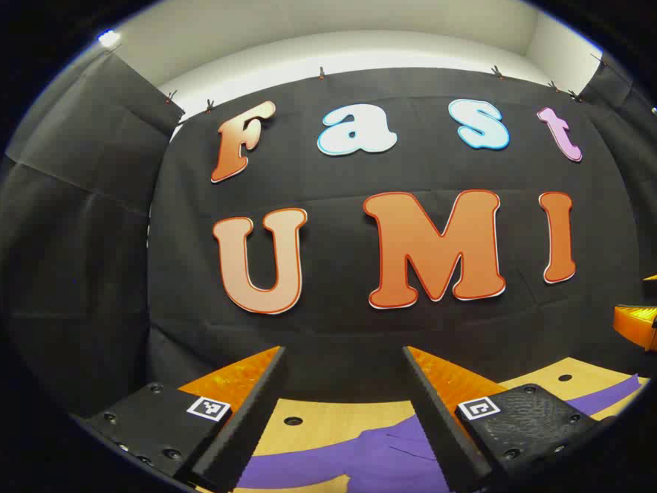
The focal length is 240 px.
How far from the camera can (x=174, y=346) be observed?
0.346m

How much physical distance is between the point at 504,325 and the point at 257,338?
0.338 meters

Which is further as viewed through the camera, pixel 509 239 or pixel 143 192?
pixel 143 192

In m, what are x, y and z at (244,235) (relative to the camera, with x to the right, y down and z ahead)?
(-0.118, -0.018, 0.319)

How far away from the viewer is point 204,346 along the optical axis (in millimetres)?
330

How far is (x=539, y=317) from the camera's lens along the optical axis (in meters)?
0.215

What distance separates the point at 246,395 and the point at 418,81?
47.4 centimetres

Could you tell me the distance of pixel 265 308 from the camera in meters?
0.303

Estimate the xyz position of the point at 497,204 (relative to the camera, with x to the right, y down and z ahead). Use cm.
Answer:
(20.8, -5.9, 23.6)

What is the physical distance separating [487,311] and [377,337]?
0.469ft

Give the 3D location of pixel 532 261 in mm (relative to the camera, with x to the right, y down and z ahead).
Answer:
(260, 21, 221)

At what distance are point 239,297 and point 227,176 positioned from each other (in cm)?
21.1

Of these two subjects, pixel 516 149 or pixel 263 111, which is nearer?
pixel 516 149

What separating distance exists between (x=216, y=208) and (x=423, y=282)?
0.318 meters

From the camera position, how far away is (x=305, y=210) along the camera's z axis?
296mm

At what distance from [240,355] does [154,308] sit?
0.207 metres

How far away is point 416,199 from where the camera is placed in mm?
260

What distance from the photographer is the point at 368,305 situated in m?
0.271

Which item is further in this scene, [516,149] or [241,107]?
[241,107]

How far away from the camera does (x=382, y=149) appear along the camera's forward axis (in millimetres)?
279

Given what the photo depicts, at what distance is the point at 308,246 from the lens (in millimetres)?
292
